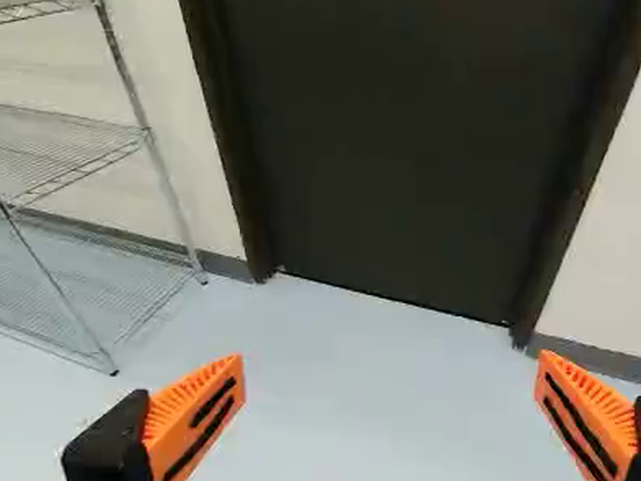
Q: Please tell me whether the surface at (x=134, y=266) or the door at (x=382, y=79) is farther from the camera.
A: The surface at (x=134, y=266)
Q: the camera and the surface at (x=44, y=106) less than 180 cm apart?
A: Yes
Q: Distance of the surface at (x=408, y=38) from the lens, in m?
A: Roughly 0.875 m
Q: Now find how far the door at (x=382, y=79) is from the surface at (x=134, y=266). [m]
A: Roughly 1.168 m
